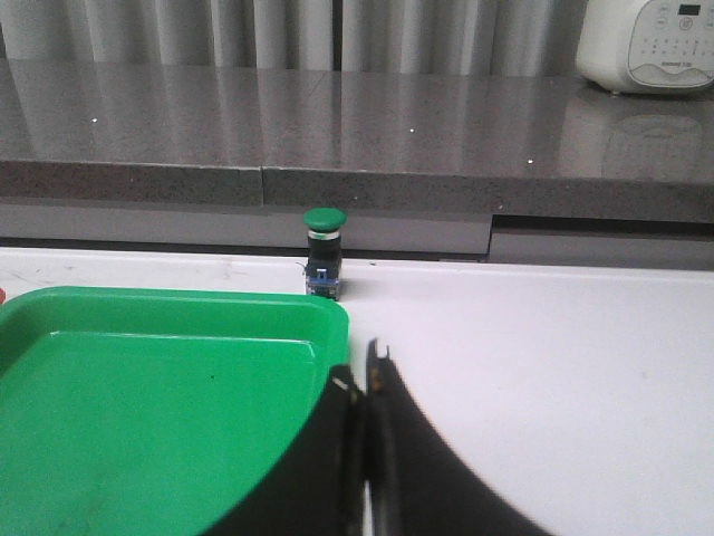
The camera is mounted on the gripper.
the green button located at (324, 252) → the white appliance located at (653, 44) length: 26.0 inches
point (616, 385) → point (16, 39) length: 42.9 inches
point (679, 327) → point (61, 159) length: 22.8 inches
